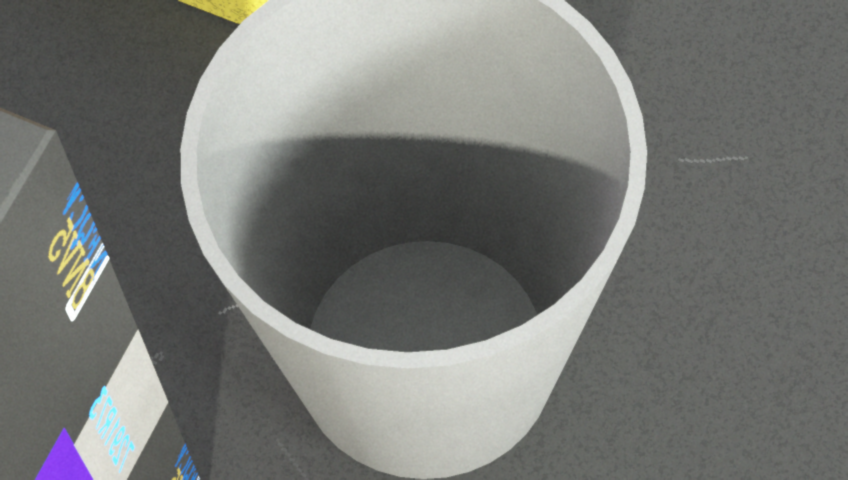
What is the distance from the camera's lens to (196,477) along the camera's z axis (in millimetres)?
430

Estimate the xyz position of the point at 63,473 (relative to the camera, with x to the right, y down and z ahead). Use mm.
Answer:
(-64, 41, 345)

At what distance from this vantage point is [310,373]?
1.223 feet

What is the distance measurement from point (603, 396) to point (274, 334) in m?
0.120

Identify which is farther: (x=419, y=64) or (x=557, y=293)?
(x=557, y=293)

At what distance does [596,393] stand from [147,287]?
0.361 feet

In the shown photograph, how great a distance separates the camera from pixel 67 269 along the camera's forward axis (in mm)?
310

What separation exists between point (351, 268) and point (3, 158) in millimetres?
189

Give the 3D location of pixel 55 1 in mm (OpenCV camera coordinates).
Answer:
(-95, -61, 503)

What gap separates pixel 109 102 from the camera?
19.28 inches

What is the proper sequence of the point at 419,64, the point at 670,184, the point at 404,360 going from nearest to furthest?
the point at 404,360, the point at 419,64, the point at 670,184

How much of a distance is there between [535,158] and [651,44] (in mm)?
87

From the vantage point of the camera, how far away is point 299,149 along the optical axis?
41.6 cm

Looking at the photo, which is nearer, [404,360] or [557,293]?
[404,360]

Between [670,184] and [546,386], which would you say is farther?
[670,184]

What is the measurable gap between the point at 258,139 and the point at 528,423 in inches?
3.63

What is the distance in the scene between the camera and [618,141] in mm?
374

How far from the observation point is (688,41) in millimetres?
493

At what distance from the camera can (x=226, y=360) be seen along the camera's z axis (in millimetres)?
460

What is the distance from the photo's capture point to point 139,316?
465mm

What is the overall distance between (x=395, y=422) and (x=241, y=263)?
4.4 cm

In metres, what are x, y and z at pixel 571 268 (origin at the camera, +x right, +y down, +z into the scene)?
(0.032, 0.006, 0.421)

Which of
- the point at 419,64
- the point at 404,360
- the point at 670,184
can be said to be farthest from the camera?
the point at 670,184
